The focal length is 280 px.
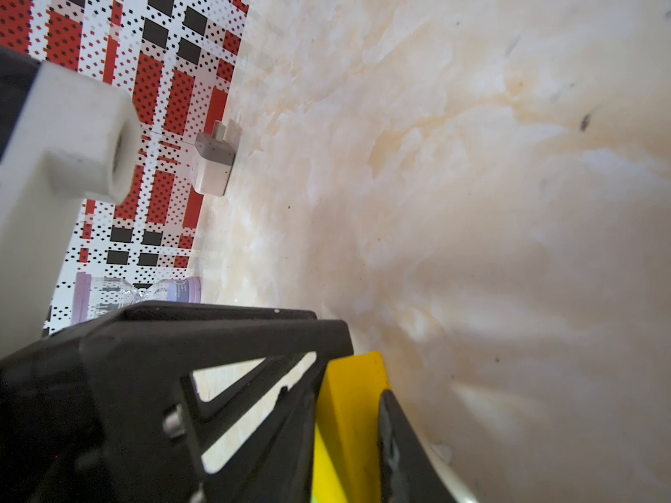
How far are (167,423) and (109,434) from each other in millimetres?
12

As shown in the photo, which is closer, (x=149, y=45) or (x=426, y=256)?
(x=426, y=256)

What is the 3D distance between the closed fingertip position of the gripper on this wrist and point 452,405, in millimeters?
38

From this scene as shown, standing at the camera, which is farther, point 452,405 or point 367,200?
point 367,200

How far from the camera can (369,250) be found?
13.1cm

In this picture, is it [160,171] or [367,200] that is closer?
[367,200]

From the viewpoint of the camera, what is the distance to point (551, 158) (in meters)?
0.082

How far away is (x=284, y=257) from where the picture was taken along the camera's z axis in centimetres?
18.5

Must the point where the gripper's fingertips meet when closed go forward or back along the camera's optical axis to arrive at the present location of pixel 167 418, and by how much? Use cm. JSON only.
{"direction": "back", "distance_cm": 2.2}

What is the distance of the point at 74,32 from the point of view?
0.269m

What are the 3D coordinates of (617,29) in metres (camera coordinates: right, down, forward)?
(0.075, -0.055, 0.073)

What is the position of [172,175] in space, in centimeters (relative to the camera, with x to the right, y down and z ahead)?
(-21.2, -9.3, 36.7)

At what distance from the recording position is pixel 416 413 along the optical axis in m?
0.106

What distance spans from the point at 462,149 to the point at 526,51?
0.105ft

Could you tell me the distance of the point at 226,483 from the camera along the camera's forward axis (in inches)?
3.14

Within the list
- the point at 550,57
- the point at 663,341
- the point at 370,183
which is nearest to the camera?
the point at 663,341

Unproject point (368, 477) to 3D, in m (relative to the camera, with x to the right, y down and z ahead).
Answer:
(0.010, 0.064, 0.087)

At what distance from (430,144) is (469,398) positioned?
87 mm

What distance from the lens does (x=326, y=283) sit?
0.498 ft

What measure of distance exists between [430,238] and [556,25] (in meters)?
0.071

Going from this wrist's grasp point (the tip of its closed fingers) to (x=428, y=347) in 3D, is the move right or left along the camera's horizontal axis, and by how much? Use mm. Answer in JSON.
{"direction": "right", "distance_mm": 33}

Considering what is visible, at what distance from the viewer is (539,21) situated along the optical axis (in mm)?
87

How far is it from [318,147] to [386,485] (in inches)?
5.97

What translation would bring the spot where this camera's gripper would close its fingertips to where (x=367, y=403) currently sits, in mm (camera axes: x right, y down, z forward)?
(10, -1, 2)

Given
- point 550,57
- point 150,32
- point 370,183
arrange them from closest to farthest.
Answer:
point 550,57 → point 370,183 → point 150,32

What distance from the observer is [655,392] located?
0.063m

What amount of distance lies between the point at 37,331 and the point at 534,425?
15.4cm
